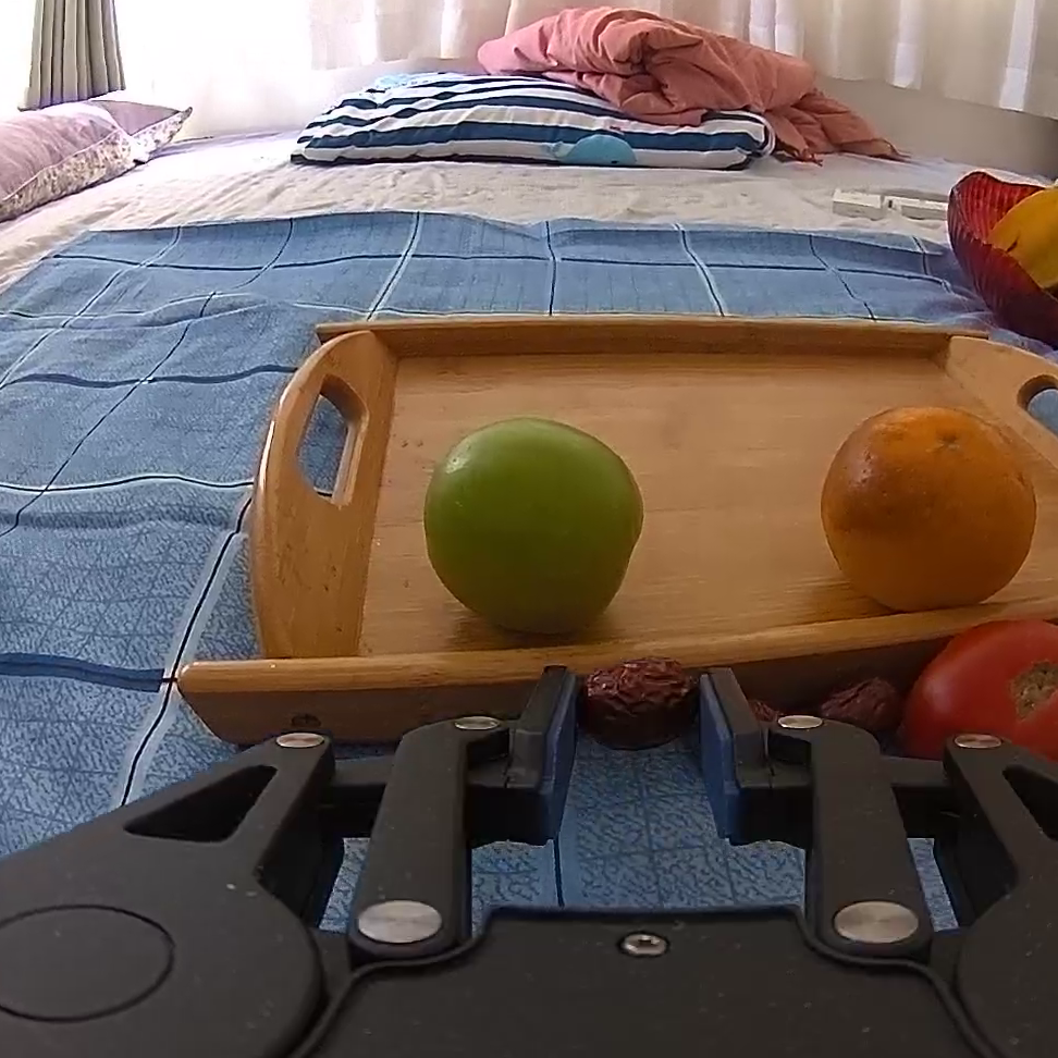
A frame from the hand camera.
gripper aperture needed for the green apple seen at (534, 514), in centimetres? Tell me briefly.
Probably around 5.6 centimetres.

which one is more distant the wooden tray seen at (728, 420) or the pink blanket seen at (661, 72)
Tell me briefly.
Looks like the pink blanket.

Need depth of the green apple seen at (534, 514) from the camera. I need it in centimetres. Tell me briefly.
Around 19.9 centimetres.

